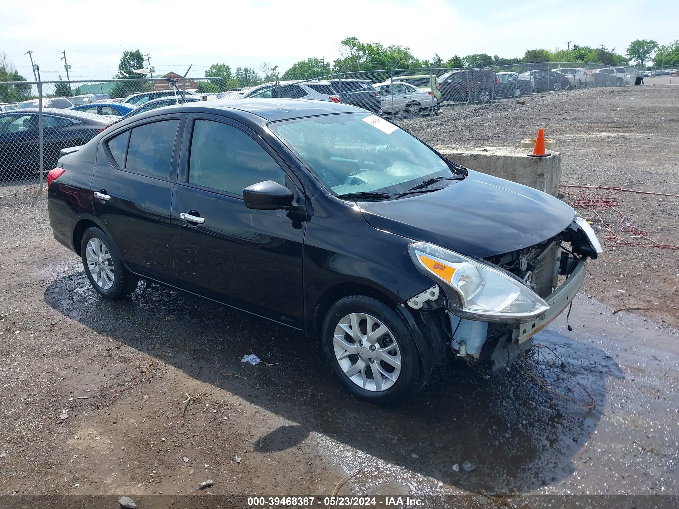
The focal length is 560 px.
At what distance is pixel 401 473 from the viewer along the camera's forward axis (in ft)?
9.64

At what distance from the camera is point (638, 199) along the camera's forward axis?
8.02 meters

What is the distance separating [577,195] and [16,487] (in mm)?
7837

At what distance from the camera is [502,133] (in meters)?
16.2

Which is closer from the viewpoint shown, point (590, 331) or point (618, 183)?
point (590, 331)

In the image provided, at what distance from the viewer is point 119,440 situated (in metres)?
3.31

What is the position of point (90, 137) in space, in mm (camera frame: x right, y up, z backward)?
(-5656, 2653, -12680)

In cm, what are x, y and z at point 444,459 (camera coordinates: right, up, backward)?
(57, -111, -304)

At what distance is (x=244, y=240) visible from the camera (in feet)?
12.7

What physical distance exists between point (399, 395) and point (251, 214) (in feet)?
5.08

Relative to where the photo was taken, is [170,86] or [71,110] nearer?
[71,110]

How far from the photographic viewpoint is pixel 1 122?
1195 cm

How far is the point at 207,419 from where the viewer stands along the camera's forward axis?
11.4 feet

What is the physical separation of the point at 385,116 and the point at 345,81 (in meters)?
3.71

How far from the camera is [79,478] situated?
9.86ft

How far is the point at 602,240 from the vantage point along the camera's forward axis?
6.39m

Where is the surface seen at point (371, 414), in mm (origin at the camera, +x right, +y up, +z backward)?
(199, -988, -3436)

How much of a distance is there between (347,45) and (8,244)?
6199 cm

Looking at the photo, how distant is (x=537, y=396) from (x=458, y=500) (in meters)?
1.12

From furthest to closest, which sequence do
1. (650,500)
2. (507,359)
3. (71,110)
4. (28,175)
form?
(71,110), (28,175), (507,359), (650,500)

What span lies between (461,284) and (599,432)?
122cm

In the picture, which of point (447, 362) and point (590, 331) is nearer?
point (447, 362)

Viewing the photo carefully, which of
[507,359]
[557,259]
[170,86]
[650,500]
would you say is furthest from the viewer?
[170,86]
